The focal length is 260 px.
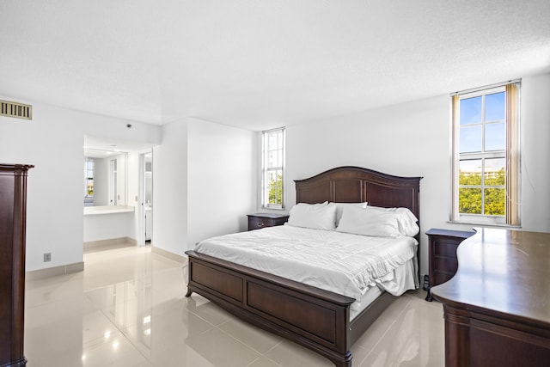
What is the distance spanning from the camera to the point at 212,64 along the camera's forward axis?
2.65 meters

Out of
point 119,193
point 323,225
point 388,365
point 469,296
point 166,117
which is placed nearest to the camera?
point 469,296

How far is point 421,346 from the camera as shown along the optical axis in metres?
2.22

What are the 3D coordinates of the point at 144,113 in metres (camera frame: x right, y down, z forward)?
(-2.18, -1.16, 4.42)

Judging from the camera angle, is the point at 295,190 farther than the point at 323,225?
Yes

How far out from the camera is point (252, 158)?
225 inches

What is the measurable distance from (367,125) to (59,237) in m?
5.07

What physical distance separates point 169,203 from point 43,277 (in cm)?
204

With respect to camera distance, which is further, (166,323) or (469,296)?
(166,323)

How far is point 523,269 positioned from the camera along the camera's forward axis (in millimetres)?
1305

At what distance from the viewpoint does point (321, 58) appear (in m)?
2.55

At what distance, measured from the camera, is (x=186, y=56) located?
2480 mm

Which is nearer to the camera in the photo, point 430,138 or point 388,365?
point 388,365

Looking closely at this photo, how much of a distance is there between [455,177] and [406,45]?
2.06 m

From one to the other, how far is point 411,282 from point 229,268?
2183 millimetres

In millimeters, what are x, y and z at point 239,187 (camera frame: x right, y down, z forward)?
(-734, 88, 5441)

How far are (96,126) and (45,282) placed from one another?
8.04 feet

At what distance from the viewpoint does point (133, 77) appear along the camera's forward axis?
297cm

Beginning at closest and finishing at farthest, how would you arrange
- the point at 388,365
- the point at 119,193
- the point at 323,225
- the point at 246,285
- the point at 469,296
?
1. the point at 469,296
2. the point at 388,365
3. the point at 246,285
4. the point at 323,225
5. the point at 119,193

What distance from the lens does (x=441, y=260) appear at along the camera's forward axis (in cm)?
308

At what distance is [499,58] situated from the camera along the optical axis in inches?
100

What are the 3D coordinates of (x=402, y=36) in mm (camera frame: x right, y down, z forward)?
(1045, -1203, 2164)

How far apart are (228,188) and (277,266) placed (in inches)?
119
